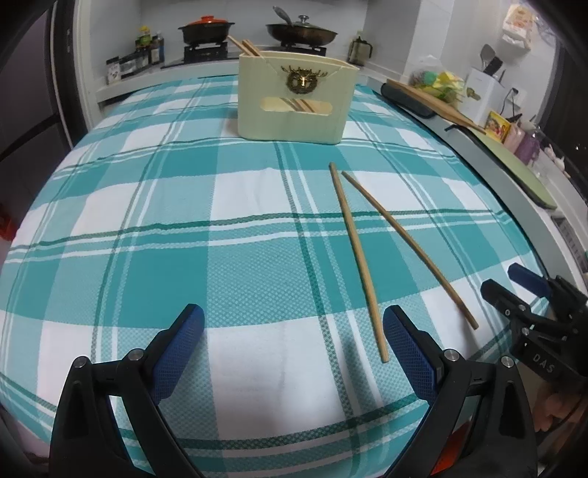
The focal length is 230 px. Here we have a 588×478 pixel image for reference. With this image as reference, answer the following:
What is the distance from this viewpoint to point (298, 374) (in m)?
0.123

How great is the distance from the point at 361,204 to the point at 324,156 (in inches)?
3.85

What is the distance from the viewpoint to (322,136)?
0.984ft

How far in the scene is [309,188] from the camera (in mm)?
238

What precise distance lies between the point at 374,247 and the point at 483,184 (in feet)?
1.248

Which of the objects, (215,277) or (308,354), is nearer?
(308,354)

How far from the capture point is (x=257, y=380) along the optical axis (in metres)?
0.118

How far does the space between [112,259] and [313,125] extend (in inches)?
11.43

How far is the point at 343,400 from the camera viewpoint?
11.2cm

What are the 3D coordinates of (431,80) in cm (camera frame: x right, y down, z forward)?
(56.3, -65.8, 60.8)

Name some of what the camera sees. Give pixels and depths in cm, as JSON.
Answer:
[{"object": "table", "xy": [110, 279], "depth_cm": 14.2}]

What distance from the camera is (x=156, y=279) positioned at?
5.94 inches

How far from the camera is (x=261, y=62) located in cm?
20.6

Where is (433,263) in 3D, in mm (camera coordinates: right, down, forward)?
(137, 20, 189)

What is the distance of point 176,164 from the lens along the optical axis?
24.4 centimetres

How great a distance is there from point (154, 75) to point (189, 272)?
2.520ft

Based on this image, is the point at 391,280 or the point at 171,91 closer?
the point at 391,280

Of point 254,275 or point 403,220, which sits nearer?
point 254,275
